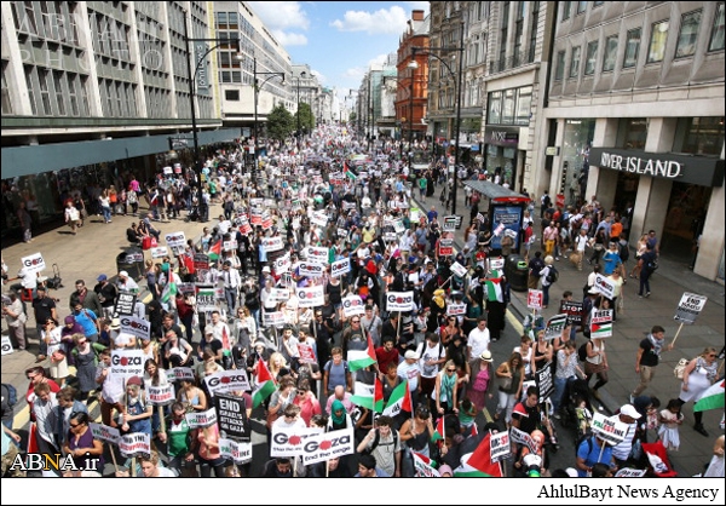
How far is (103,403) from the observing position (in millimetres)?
7004

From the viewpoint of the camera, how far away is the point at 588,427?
6945mm

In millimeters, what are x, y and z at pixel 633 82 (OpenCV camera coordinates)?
(9768, -6141, 16609)

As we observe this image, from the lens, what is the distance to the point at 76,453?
6.00 metres

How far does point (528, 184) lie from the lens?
89.7 ft

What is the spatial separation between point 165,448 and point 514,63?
14788 millimetres

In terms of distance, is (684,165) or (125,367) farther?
(684,165)

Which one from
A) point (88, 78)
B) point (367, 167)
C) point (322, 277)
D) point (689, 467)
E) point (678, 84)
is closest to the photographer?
point (689, 467)

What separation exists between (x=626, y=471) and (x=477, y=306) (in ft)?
17.9

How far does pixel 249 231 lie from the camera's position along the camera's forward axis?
16.1 m

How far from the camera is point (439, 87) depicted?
60.8 metres

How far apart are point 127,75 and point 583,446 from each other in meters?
31.8

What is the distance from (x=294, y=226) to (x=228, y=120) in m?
61.7

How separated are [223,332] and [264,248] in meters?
5.95

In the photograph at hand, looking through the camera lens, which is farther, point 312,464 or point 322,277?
point 322,277

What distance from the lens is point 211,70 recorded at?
5028 centimetres

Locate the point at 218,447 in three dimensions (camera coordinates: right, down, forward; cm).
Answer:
(-189, 253, 600)

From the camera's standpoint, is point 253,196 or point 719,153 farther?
point 253,196

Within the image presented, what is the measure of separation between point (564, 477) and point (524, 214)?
13912 mm

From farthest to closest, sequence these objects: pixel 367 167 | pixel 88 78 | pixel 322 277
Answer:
1. pixel 367 167
2. pixel 88 78
3. pixel 322 277

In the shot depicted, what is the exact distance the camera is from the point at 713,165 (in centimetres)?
1441

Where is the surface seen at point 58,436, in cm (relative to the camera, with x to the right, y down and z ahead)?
(-429, 258, 648)

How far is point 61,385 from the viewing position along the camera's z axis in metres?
8.45
